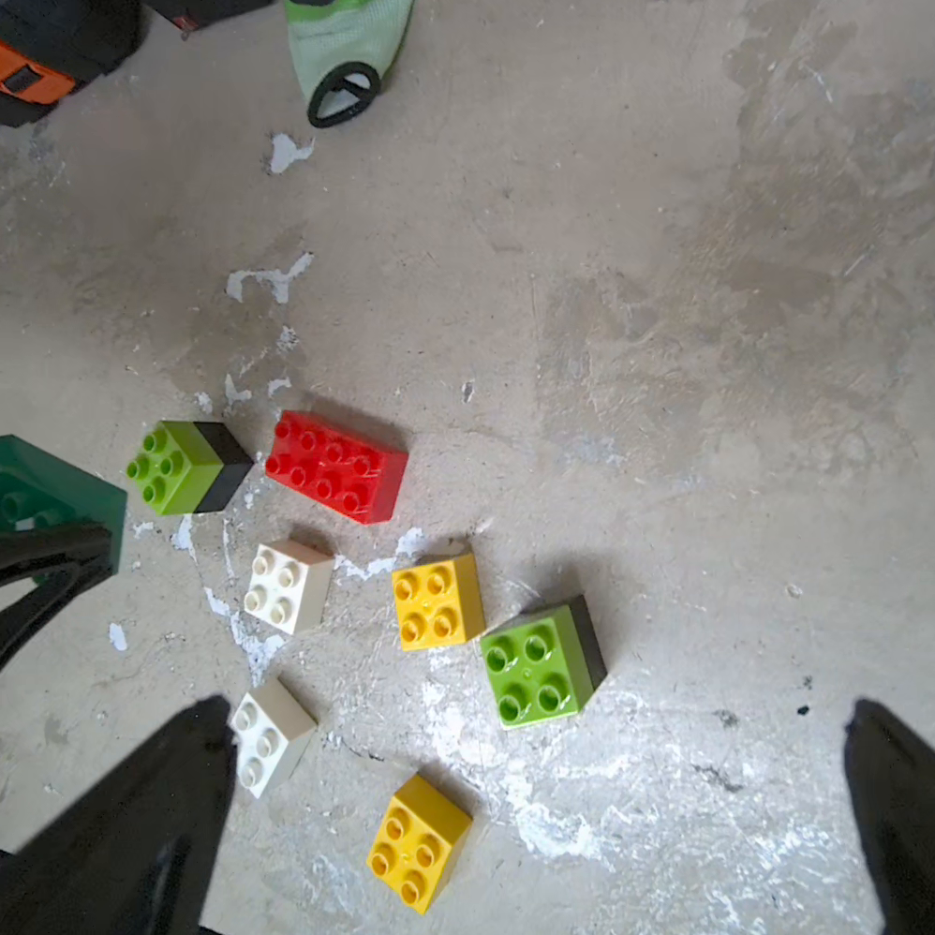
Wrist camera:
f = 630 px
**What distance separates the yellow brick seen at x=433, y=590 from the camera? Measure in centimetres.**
26.5 cm

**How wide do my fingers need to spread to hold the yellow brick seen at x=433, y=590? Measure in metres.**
0.036 m

